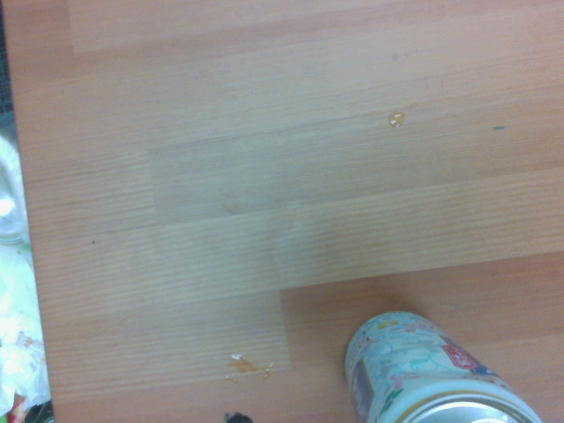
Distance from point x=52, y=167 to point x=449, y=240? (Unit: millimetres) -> 221mm.
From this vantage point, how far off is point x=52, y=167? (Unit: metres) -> 0.320m.
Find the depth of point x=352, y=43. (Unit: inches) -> 12.5in.
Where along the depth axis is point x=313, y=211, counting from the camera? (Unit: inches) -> 12.4in.
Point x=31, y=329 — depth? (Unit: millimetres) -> 504mm.
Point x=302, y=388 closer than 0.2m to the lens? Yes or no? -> No.
